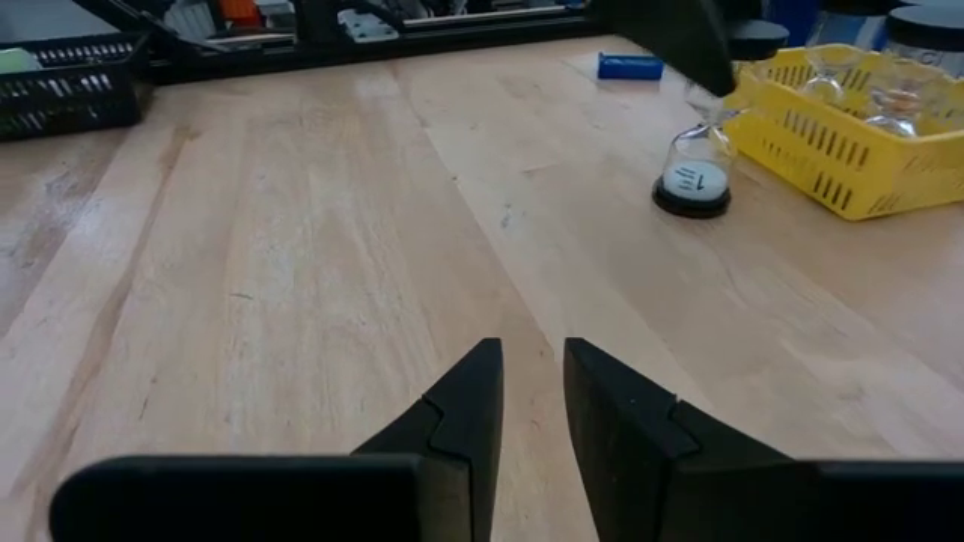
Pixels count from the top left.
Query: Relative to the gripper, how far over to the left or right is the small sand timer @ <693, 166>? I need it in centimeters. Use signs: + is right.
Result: 10.9
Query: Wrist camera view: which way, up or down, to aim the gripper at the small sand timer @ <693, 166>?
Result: up
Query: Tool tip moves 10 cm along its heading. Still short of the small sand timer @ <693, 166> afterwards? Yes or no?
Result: Yes
